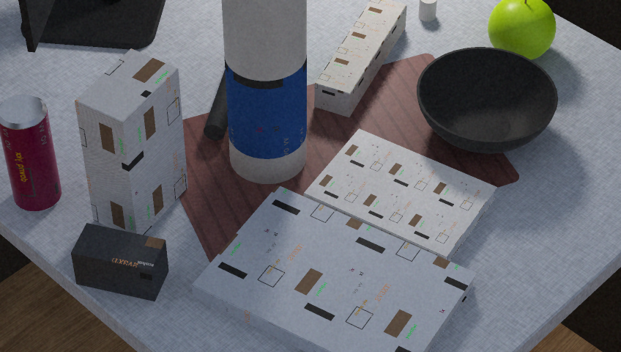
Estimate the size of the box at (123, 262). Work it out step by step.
True span ≈ 10.3 cm
Opposite edges: (72, 251), (168, 272)
Apparent span = √((168 − 72)² + (272 − 251)²) = 98 px
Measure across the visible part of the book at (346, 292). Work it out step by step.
True span ≈ 24.6 cm
Opposite edges: (229, 240), (441, 334)
Apparent span = √((441 − 229)² + (334 − 240)²) = 232 px
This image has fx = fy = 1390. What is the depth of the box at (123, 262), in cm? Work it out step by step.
Depth = focal length × true span / apparent span = 1390 × 10.3 / 98 = 146.1 cm
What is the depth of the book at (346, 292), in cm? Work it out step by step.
Depth = focal length × true span / apparent span = 1390 × 24.6 / 232 = 147.4 cm
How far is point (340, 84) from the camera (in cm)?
162.5
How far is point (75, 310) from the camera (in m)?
2.306
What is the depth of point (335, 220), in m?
1.501
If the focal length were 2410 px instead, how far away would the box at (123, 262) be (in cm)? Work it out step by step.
Depth = focal length × true span / apparent span = 2410 × 10.3 / 98 = 253.3 cm
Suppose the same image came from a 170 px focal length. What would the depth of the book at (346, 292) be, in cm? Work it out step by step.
Depth = focal length × true span / apparent span = 170 × 24.6 / 232 = 18.0 cm
